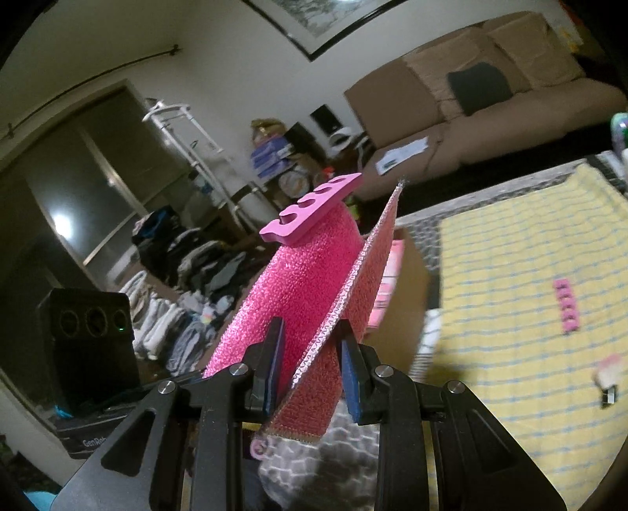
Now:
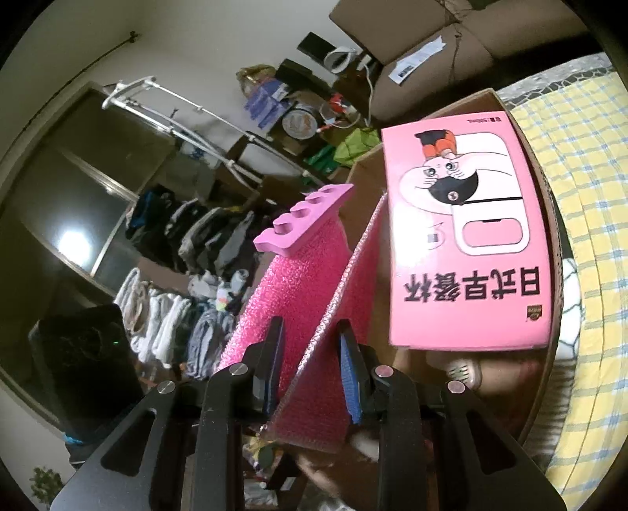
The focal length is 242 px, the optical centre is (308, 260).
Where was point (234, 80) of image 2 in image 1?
[248, 127]
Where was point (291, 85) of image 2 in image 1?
[295, 146]
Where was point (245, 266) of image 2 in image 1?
[232, 293]
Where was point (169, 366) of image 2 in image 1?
[155, 358]
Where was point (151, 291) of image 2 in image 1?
[153, 293]
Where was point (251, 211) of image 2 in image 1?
[243, 252]
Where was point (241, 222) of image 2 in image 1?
[233, 258]
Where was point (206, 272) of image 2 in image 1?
[197, 291]
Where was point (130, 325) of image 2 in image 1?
[128, 316]
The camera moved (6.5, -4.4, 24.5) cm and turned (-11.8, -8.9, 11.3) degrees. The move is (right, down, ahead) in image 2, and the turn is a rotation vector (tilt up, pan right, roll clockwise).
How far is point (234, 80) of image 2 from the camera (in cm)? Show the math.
In image 1: (248, 127)
Lens distortion: too large to triangulate
Depth by eye ≈ 151.7 cm
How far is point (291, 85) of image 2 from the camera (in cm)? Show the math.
In image 1: (295, 146)
Lens distortion: too large to triangulate
Depth by eye ≈ 134.8 cm
